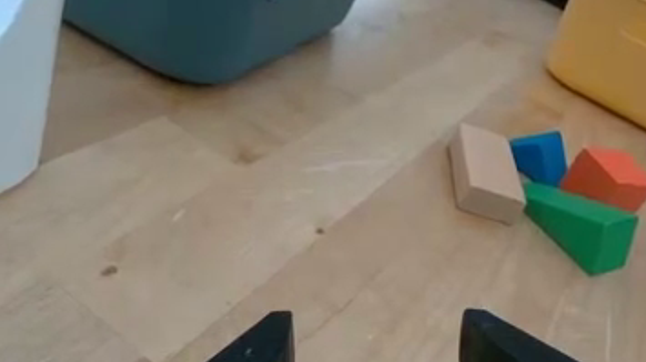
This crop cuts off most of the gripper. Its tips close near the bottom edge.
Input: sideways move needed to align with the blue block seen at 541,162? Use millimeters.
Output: Right 109 mm.
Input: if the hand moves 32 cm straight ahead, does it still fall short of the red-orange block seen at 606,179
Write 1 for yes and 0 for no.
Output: 0
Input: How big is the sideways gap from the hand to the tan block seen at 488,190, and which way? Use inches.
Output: Right 2.7 in.
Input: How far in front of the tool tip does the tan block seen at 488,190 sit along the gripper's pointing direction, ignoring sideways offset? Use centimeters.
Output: About 16.8 cm.
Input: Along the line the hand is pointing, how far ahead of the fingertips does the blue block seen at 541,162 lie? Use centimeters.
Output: About 21.6 cm.
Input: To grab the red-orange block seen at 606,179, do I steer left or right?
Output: Right.
